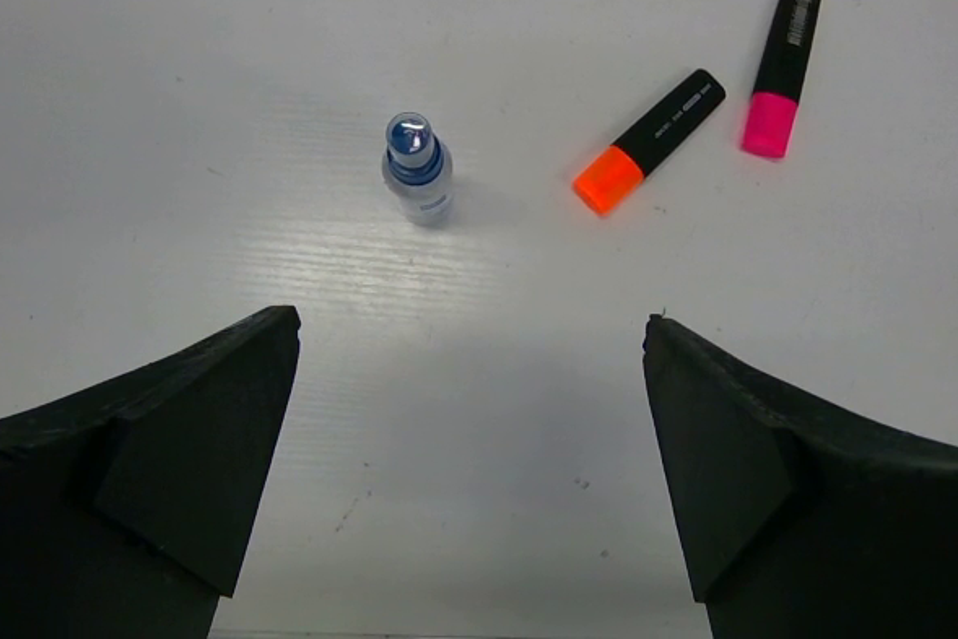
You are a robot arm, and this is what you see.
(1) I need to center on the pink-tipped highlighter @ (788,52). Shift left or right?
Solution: The pink-tipped highlighter @ (788,52)? right.
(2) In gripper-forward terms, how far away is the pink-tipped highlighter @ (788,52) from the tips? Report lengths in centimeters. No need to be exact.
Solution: 24 centimeters from the fingertips.
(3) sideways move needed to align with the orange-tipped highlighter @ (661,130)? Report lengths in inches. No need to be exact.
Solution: Approximately 4 inches to the right.
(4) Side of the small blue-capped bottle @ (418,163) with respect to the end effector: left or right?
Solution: Should be left.
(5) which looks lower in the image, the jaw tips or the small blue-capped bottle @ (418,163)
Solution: The jaw tips are lower in the image.
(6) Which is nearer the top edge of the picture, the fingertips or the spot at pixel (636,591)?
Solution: The fingertips are closer to the top edge than the spot at pixel (636,591).
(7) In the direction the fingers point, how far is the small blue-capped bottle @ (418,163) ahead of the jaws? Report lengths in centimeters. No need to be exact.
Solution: Something like 10 centimeters.
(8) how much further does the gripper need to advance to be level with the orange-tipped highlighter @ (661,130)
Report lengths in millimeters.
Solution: Approximately 200 millimeters.
